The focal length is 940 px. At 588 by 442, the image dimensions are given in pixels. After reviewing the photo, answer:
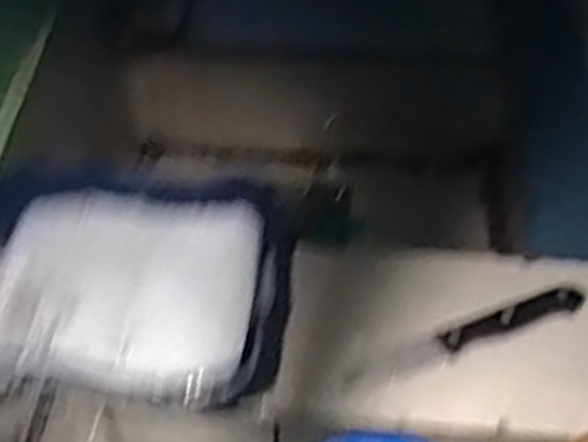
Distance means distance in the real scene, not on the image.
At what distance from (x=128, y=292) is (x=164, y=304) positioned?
0.026m

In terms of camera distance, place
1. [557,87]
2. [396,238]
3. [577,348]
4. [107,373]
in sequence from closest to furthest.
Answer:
[107,373] < [577,348] < [557,87] < [396,238]

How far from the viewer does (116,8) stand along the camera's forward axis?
1.090 m

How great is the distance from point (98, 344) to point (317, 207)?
608mm

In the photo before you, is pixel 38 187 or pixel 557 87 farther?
pixel 557 87

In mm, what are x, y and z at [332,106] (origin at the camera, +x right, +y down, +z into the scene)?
(46, -139, 1136)

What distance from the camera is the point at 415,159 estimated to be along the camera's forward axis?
116.2 cm

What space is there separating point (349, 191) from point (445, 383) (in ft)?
1.890

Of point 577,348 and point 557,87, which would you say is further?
point 557,87

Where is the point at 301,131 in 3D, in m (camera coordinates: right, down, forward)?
(0.009, -0.112, 1.168)

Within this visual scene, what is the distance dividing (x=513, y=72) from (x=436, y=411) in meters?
0.563

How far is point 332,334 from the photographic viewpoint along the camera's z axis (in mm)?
645

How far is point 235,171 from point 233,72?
0.139 meters

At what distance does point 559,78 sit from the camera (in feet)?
3.562

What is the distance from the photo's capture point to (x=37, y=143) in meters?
0.644

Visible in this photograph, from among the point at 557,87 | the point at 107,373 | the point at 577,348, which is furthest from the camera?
the point at 557,87

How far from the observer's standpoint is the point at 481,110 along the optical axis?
109.7 centimetres

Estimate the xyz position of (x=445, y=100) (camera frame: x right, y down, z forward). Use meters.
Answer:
(0.177, -0.141, 1.095)

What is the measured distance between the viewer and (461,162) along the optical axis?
45.31 inches

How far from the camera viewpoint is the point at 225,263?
64.2 centimetres

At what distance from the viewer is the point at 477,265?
690 millimetres

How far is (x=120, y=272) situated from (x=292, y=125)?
554mm

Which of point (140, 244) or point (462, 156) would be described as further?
point (462, 156)
